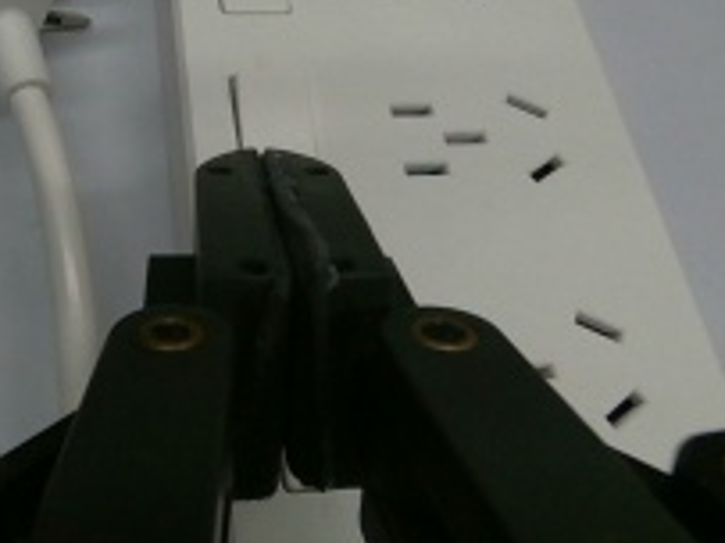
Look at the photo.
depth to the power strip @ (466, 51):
156 millimetres
